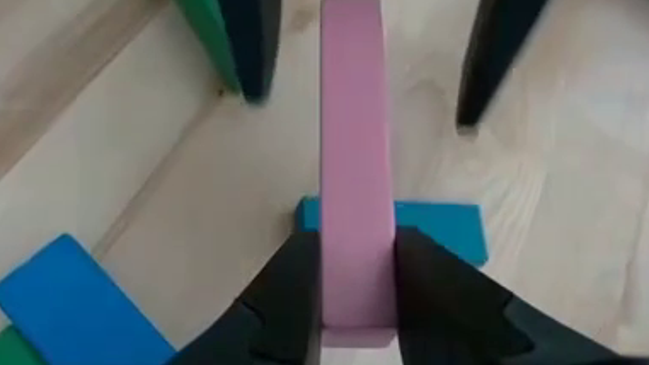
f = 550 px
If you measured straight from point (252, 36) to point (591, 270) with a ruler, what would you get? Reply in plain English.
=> It comes to 18.6 cm.
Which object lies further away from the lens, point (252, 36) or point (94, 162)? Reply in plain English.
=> That would be point (94, 162).
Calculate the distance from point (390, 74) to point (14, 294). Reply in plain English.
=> Looks like 17.6 cm.
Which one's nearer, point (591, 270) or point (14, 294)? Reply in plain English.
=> Should be point (14, 294).
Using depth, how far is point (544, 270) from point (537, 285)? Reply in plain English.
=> About 0.8 cm.
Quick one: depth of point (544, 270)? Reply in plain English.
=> 23.3 cm from the camera.
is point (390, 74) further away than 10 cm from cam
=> yes
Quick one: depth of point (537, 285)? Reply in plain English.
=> It's roughly 22.9 cm from the lens.
